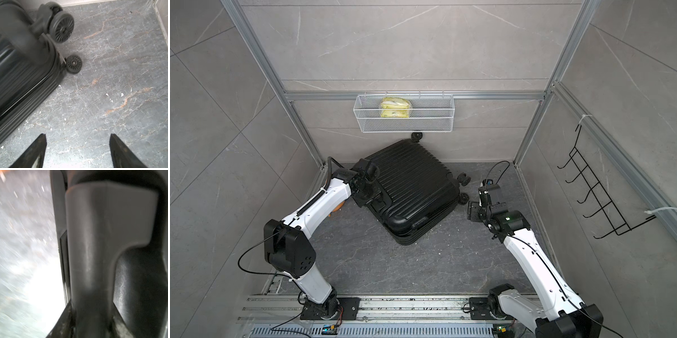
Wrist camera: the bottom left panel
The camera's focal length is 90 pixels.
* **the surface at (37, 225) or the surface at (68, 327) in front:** The surface at (68, 327)
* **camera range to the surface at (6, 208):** 0.199 meters
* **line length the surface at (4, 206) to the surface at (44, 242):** 0.098 meters
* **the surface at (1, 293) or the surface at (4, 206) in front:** The surface at (4, 206)
